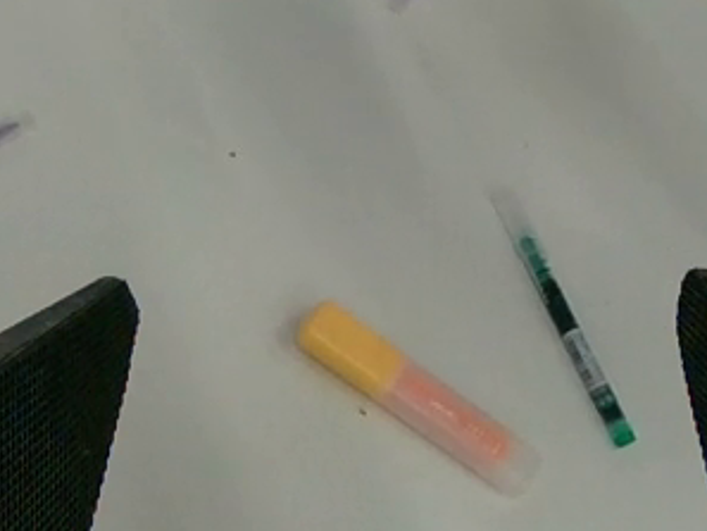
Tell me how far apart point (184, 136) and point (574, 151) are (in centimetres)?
22.3

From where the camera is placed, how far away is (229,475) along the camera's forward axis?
1.224ft

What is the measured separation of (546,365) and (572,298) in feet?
0.143

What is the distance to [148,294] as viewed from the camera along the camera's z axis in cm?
40.0

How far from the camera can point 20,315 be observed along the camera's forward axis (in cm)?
37.8

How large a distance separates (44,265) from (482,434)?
0.196 m

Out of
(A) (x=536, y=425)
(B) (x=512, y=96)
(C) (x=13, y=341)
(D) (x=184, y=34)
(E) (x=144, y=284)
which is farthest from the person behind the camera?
(B) (x=512, y=96)

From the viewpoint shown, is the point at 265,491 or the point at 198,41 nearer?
the point at 265,491

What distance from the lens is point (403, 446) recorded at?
0.403 m

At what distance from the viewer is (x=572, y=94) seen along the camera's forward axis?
55.2 centimetres

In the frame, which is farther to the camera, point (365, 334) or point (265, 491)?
point (365, 334)

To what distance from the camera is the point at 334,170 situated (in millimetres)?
463

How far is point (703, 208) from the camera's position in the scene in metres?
0.538

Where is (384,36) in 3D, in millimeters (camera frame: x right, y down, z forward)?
(18, -130, 523)

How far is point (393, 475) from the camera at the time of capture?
0.394 metres

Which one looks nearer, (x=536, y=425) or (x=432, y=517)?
(x=432, y=517)

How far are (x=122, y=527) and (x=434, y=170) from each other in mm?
233

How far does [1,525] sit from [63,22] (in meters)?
0.392

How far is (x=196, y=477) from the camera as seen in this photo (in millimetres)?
368

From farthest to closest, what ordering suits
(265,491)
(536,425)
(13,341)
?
(536,425) → (265,491) → (13,341)

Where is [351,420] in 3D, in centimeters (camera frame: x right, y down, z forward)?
(-0.1, 6.4, 40.1)

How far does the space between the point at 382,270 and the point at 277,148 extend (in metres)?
0.080

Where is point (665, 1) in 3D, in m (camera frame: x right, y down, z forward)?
(0.221, -0.187, 0.635)
